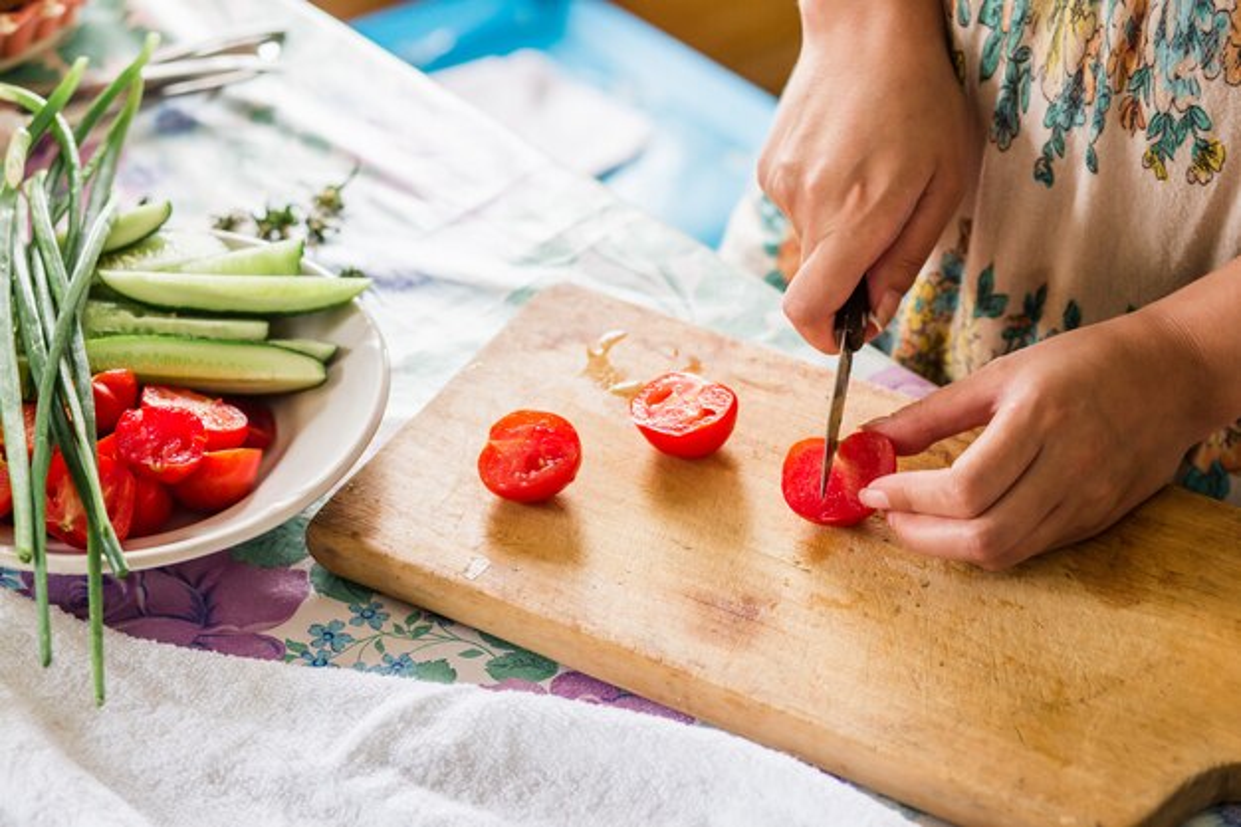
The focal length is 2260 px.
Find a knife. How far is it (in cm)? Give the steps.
Position in the image: (847, 344)
Opposite edges: (819, 498), (863, 278)
Apparent size = √((863 - 819)² + (498 - 278)²) = 224 px
True size ≈ 9.8 cm
Distance from the camera = focal length × true size / apparent size = 2260 × 9.8 / 224 = 98.9 cm
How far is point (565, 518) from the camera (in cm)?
97.0
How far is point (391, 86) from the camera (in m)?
1.278
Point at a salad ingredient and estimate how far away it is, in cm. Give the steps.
Position in the image: (234, 292)
Opposite edges: (104, 282), (359, 294)
Apparent size = √((359 - 104)² + (294 - 282)²) = 255 px
True size ≈ 11.4 cm
Distance from the camera = focal length × true size / apparent size = 2260 × 11.4 / 255 = 101.0 cm
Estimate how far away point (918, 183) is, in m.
1.004
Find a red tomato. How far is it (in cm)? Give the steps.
Position in the image: (841, 478)
Opposite edges: (788, 502), (895, 449)
Apparent size = √((895 - 788)² + (502 - 449)²) = 119 px
True size ≈ 5.2 cm
Distance from the camera = focal length × true size / apparent size = 2260 × 5.2 / 119 = 98.8 cm
